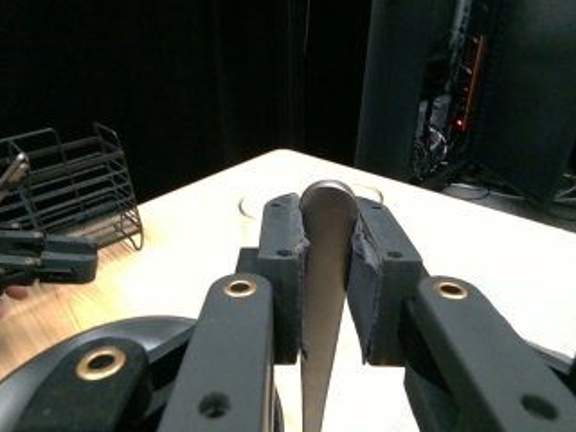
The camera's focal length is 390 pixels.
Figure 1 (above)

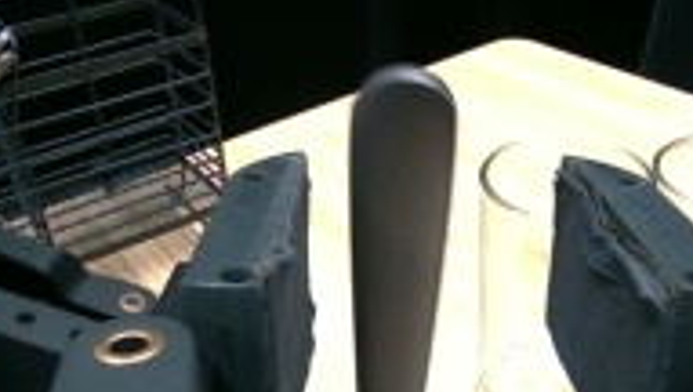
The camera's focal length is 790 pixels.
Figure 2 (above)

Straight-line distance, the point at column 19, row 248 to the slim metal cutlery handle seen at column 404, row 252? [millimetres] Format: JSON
{"value_mm": 87}
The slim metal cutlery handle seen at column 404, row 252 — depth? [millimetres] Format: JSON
{"value_mm": 114}
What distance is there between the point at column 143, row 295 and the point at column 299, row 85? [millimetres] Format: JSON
{"value_mm": 1281}
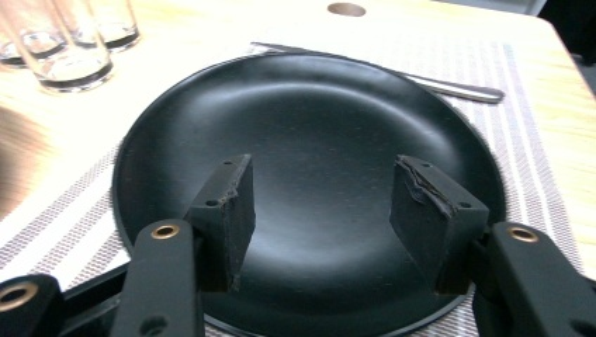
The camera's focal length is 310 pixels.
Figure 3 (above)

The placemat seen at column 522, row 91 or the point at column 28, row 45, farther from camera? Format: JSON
{"value": "placemat seen at column 522, row 91"}
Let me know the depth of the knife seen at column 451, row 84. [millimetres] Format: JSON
{"value_mm": 264}
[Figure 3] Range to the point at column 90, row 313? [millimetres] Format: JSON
{"value_mm": 59}
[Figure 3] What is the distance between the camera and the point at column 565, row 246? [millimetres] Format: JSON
{"value_mm": 170}
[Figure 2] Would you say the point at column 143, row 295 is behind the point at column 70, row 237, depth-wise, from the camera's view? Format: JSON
{"value": false}
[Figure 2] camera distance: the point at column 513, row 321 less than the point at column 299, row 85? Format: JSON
{"value": true}
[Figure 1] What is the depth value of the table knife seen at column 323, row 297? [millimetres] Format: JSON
{"value_mm": 116}
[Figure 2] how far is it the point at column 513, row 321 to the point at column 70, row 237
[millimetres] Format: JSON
{"value_mm": 279}
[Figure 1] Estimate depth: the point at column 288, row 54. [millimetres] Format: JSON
{"value_mm": 1447}
